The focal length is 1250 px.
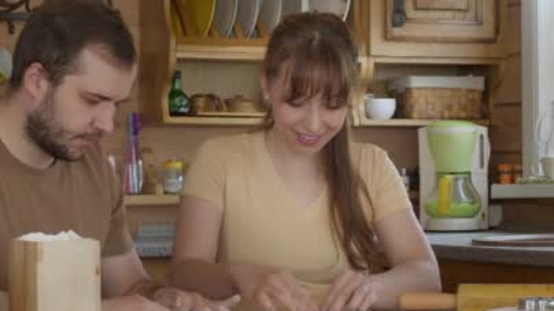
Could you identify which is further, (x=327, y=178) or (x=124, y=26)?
(x=327, y=178)

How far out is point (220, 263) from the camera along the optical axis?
2.47 metres

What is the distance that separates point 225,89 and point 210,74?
0.08 m

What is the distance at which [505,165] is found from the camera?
4.71m

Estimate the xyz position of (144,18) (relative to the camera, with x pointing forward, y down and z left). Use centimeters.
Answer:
(457, -50, 48)

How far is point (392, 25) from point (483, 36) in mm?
386

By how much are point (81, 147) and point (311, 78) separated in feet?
1.77

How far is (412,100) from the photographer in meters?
4.77

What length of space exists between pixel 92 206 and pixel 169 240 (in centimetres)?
204

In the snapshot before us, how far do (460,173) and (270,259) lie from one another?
6.89 feet

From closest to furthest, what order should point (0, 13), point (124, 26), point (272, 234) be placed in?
point (124, 26) < point (272, 234) < point (0, 13)

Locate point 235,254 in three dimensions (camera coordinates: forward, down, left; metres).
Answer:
(2.61, 0.21, 0.09)

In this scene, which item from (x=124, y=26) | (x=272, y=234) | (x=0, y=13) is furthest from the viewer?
(x=0, y=13)

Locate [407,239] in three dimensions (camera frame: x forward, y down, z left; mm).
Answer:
(2610, 174, -271)

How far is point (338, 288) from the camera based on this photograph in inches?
82.8

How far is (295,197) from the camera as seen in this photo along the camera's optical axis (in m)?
2.62

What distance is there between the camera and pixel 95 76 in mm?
2091

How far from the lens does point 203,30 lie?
4424mm

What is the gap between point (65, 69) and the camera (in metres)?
2.10

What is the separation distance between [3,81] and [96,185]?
213 cm

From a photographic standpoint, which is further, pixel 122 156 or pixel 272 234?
pixel 122 156

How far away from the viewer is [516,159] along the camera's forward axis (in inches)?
191

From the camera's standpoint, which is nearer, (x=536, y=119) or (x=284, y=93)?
(x=284, y=93)
